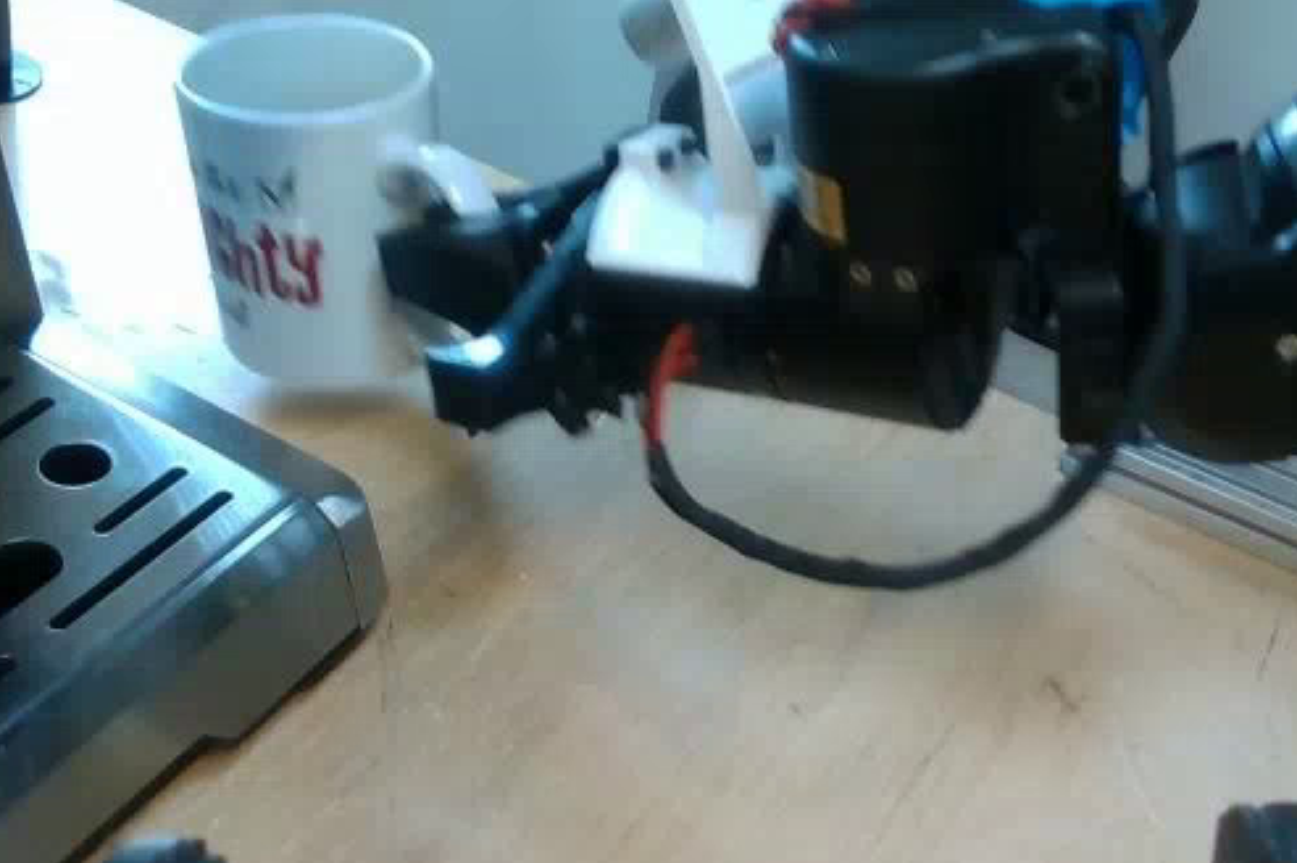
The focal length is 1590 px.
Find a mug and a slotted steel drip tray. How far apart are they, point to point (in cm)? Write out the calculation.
Mug: pixel (301, 135), depth ≈ 47.3 cm
Slotted steel drip tray: pixel (67, 595), depth ≈ 40.9 cm
Offset in the image plane ≈ 14.3 cm
Depth offset = 47.3 - 40.9 = 6.4 cm
Straight-line distance = sqrt(offset in the image plane^2 + depth offset^2) = sqrt(14.3^2 + 6.4^2) = 15.7 cm
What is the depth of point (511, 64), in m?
1.382
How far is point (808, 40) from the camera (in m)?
0.350
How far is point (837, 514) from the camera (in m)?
0.577
